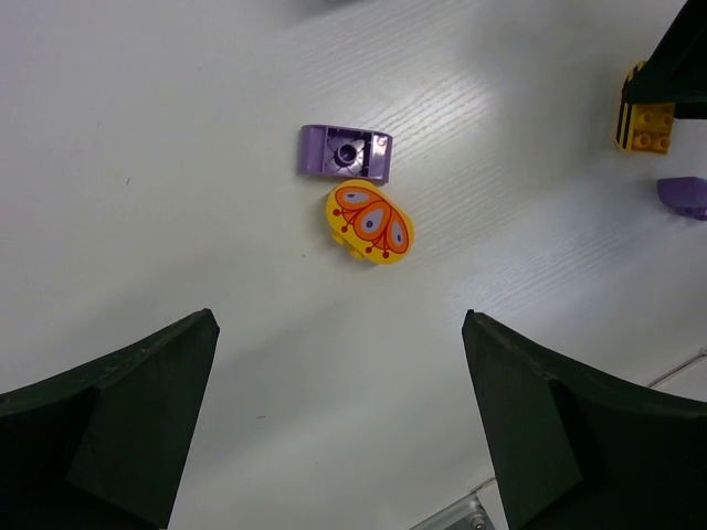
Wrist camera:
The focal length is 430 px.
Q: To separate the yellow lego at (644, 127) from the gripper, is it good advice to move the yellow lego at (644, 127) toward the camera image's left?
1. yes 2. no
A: 2.
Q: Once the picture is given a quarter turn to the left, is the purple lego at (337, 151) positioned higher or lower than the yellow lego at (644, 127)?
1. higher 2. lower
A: 2.
